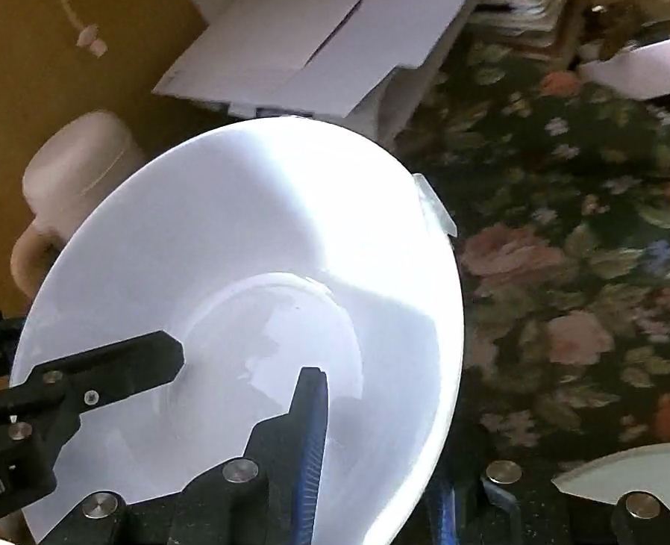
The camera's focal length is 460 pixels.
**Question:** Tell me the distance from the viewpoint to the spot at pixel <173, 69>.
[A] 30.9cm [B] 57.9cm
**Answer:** A

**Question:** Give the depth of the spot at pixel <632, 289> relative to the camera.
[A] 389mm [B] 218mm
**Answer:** B

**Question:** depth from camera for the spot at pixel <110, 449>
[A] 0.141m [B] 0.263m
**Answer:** A

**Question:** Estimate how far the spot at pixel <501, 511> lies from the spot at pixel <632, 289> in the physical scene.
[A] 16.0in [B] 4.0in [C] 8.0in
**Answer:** C

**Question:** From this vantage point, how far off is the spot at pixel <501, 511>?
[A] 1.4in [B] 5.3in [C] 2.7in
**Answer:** C

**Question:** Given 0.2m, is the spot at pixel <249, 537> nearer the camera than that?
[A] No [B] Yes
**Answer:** B

